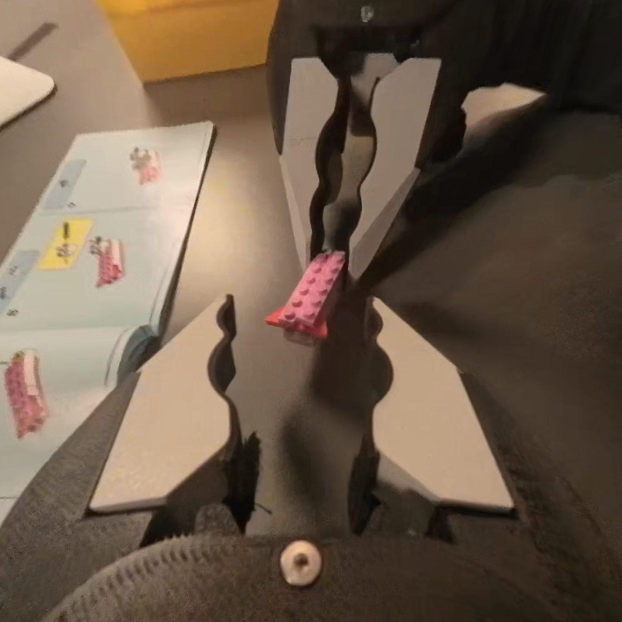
Euclidean the open light-blue instruction booklet at <100, 237>–the dark table at <554, 280> (cm): 28
distance from camera to the point at <590, 387> (cm): 15
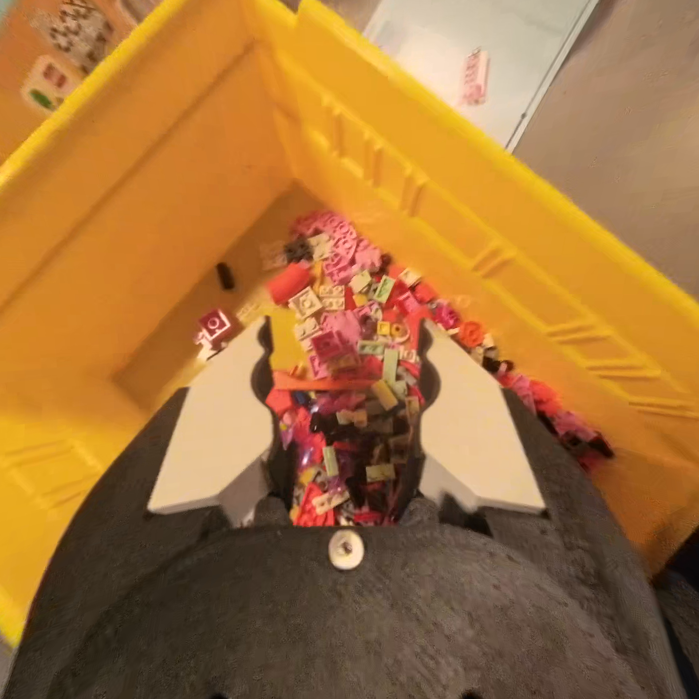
Euclidean the lone dark pink brick at <213, 325>–the yellow bin at <158, 181> (cm): 8
distance from camera to the lone dark pink brick at <213, 325> (cm): 19
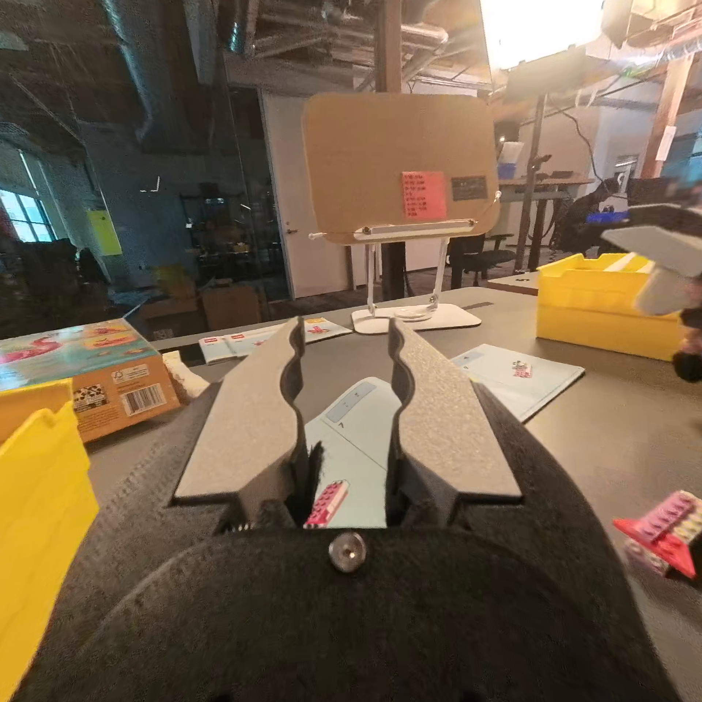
Euclidean the pink note at <423, 194>–the point at <215, 256> (cm): 415
distance from camera to the brick model at <664, 532> (cm): 15
